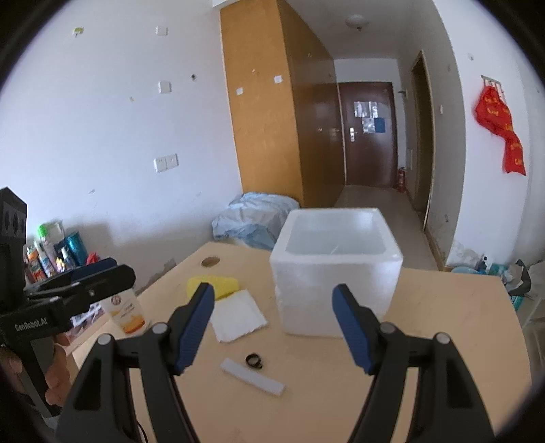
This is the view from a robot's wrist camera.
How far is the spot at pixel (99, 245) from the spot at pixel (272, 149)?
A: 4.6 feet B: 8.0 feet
A: 4.6 feet

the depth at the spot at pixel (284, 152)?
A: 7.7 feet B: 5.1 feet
B: 5.1 feet

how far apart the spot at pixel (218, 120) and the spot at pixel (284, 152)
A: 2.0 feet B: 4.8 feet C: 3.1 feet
A: 2.0 feet

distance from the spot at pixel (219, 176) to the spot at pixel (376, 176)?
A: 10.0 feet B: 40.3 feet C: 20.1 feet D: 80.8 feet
A: 10.0 feet

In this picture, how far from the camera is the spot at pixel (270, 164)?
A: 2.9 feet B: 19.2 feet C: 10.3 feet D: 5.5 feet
D: 5.5 feet

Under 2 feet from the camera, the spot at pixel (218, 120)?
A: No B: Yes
A: No

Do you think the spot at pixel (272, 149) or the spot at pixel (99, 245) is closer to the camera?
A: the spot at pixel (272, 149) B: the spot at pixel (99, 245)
B: the spot at pixel (99, 245)

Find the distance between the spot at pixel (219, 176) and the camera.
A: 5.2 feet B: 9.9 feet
A: 5.2 feet

